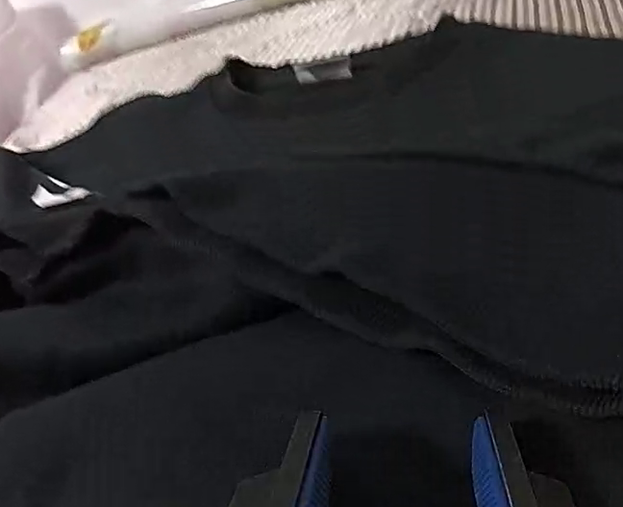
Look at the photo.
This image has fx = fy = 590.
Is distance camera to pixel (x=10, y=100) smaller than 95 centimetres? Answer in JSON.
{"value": true}

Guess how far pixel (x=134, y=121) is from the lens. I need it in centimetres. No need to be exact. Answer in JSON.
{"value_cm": 42}

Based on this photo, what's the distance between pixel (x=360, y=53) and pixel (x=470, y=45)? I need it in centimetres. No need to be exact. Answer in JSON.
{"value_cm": 8}

